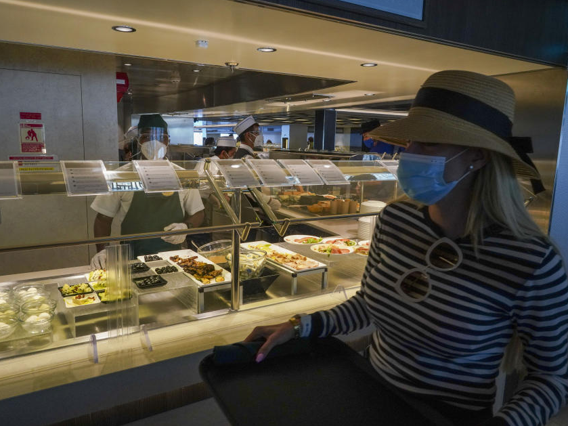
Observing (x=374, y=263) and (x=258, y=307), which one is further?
(x=258, y=307)

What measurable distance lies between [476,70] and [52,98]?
11.9 ft

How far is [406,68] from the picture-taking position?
2.83 meters

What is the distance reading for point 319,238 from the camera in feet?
9.47

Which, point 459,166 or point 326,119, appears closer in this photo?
point 459,166

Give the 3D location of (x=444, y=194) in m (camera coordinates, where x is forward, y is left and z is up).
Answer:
(1.17, -0.46, 0.05)

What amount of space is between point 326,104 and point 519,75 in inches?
210

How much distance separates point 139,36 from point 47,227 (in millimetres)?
1058

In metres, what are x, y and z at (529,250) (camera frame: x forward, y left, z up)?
(1.03, -0.61, -0.09)

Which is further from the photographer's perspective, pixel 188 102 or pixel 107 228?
pixel 188 102

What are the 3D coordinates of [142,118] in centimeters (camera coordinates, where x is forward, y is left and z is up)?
(321, 115, 77)

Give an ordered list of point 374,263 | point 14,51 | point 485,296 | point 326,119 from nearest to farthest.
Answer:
point 485,296 < point 374,263 < point 14,51 < point 326,119

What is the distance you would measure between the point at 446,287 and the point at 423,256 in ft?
0.40

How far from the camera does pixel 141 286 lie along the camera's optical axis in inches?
71.7

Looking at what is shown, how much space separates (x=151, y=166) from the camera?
72.7 inches

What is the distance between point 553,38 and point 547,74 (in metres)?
0.22

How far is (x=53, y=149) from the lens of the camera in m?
3.80

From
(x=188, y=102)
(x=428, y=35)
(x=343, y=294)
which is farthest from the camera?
(x=188, y=102)

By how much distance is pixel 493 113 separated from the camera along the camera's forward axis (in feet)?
3.53

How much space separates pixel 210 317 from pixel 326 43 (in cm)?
147

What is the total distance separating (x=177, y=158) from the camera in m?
10.4

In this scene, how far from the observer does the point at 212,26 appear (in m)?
1.74

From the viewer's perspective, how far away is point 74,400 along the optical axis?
57.6 inches
